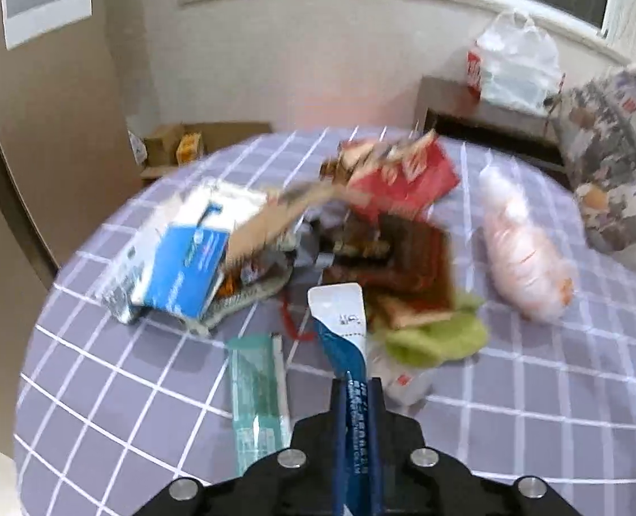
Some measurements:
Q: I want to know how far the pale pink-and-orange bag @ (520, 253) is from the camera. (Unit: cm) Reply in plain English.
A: I'd estimate 19.0cm.
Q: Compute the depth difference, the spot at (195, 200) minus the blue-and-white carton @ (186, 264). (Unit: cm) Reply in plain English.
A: 3.7cm more distance.
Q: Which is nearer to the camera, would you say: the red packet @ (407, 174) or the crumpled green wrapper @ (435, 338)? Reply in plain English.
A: It looks like the crumpled green wrapper is nearer.
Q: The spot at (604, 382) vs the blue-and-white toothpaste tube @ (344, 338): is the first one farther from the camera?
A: Yes.
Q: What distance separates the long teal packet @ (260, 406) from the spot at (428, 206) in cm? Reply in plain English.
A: They're about 21.5cm apart.
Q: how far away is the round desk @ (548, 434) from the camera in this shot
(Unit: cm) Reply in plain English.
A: 14.1cm, roughly.
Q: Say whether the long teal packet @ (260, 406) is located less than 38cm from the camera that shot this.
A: Yes.
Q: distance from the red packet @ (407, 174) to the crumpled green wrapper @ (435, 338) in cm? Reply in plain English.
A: Around 15.3cm.
